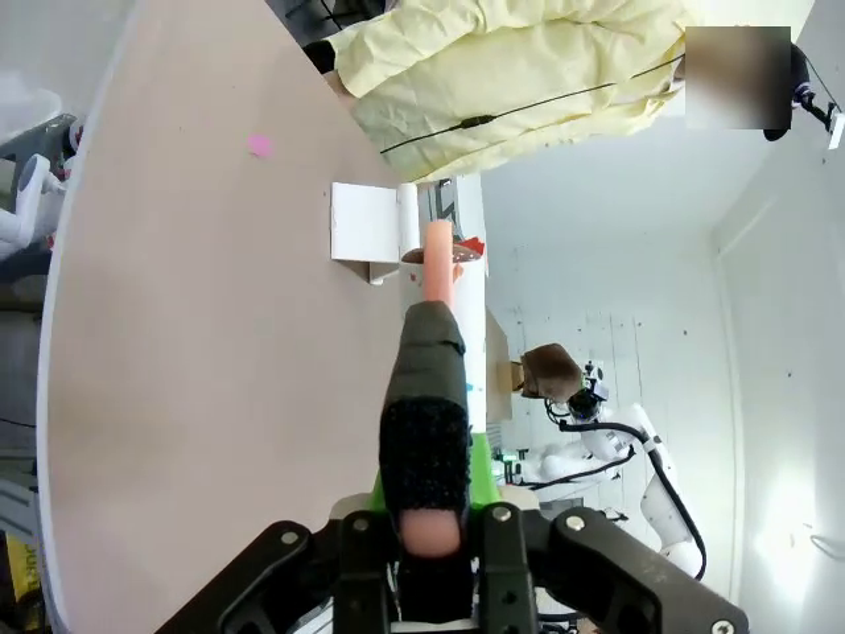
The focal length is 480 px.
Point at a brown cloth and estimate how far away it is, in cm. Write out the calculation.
Location: (552, 373)
Edge pixels: (524, 373), (581, 373)
Size in pixels = 581 − 524 = 57 px
True size ≈ 12.9 cm
Depth = focal length × true size ÷ size in pixels = 480 × 12.9 ÷ 57 = 108.6 cm
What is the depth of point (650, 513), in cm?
107.4
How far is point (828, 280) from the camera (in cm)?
211.6
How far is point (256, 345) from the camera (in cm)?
39.7
